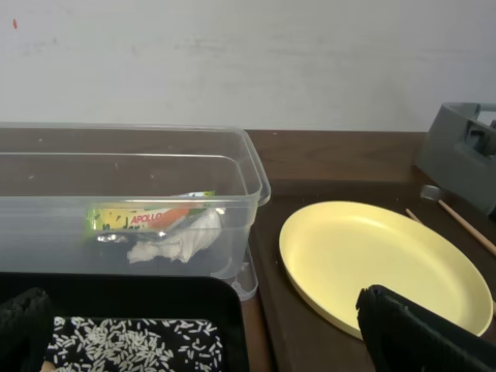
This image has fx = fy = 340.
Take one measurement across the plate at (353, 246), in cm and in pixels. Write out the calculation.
Physical size ≈ 17.6 cm
Opposite edges: (287, 270), (475, 267)
Size in pixels = sqrt((475 - 287)^2 + (270 - 267)^2) = 188 px
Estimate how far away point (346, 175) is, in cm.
50.2
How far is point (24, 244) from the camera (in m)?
0.266
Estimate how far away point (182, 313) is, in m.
0.272
